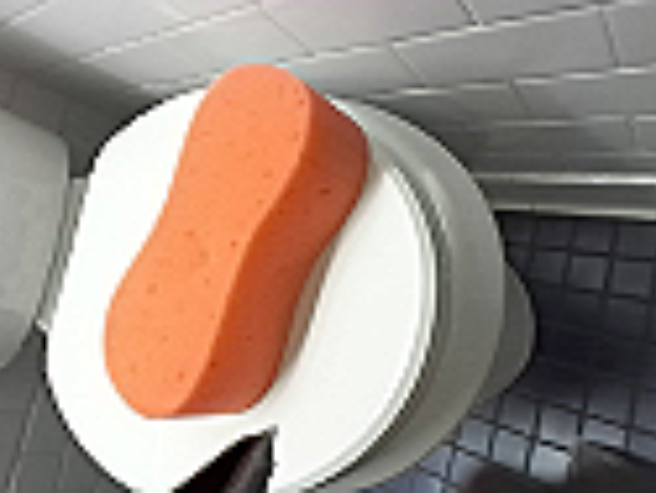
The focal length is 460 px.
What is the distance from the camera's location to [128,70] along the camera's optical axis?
0.59m

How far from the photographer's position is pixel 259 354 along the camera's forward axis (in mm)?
285

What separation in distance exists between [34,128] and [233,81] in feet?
1.56

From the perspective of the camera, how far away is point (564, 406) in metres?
0.58

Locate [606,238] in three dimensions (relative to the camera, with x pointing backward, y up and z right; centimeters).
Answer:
(-59.5, 1.1, 37.0)

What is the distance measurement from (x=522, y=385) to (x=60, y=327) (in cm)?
57.5

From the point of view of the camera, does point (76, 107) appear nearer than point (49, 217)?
No

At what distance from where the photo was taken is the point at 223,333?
266mm

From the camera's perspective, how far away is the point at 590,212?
23.85 inches

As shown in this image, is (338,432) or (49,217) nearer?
(338,432)

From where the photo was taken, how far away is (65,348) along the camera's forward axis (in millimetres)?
491

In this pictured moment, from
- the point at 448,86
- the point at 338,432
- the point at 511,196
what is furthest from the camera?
the point at 511,196

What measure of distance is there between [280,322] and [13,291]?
47.7 centimetres

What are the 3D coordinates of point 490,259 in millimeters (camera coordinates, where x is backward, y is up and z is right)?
(-299, -9, 108)

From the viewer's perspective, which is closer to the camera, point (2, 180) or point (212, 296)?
point (212, 296)

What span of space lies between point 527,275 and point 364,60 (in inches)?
15.78

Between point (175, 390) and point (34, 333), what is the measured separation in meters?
0.67

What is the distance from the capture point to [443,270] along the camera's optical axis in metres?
0.28

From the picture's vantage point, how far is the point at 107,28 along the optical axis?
49.2 centimetres

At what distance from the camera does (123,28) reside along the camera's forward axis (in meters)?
0.48

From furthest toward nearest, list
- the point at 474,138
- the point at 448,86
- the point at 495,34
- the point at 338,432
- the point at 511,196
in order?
the point at 511,196
the point at 474,138
the point at 448,86
the point at 495,34
the point at 338,432

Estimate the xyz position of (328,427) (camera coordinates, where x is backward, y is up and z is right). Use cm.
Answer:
(-27.3, -10.8, 0.0)

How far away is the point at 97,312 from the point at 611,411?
603mm
